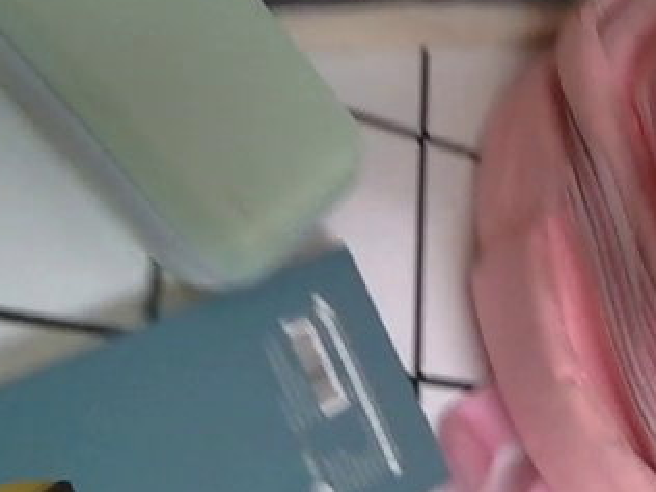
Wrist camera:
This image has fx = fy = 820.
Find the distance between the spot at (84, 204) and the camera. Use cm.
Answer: Around 26.5 centimeters.
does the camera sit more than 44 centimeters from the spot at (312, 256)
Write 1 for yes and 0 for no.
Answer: 0
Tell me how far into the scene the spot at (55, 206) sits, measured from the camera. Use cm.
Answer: It's 26.0 centimeters away.
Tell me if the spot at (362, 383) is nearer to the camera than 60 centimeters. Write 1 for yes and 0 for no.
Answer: 1
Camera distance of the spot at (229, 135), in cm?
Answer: Around 24.7 centimeters.
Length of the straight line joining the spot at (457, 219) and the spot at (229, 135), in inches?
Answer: The distance is about 4.8 inches.
